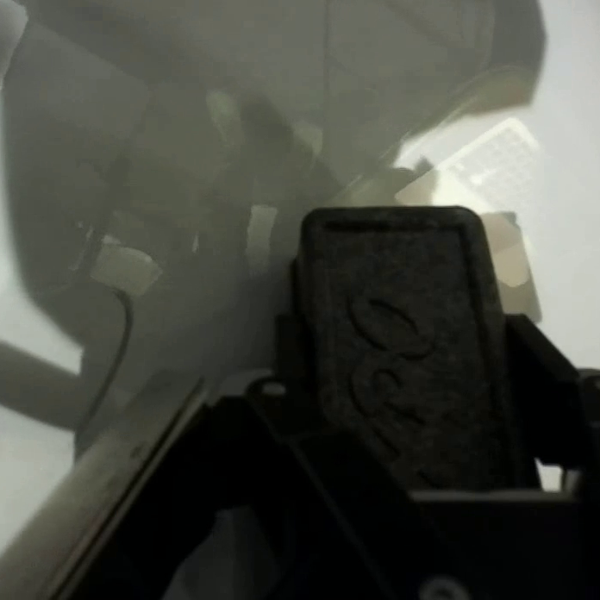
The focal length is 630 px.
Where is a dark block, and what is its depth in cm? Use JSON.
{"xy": [403, 323], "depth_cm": 15.0}
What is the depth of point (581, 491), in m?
0.098
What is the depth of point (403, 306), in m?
0.152
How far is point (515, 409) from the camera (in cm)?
15.0
